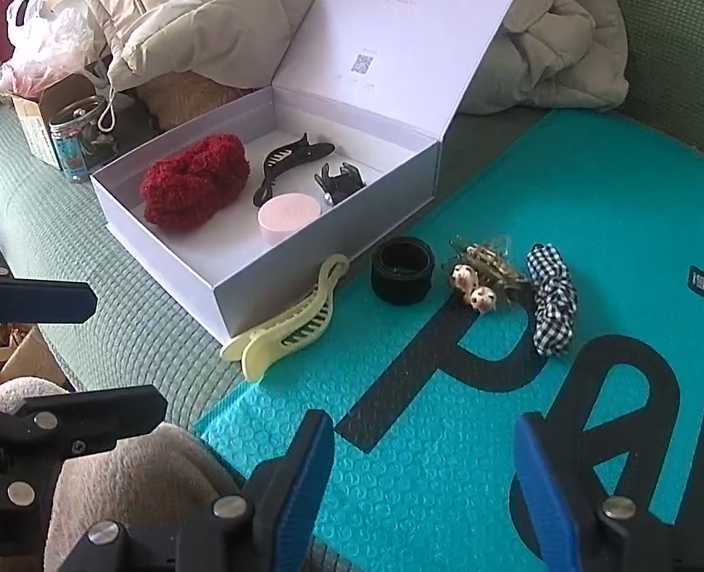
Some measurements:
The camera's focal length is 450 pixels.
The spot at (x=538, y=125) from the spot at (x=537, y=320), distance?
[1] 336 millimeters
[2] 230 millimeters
[1]
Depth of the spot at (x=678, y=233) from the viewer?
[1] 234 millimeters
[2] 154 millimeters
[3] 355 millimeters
[3]
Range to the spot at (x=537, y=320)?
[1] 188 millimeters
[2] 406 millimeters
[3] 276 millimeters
[3]
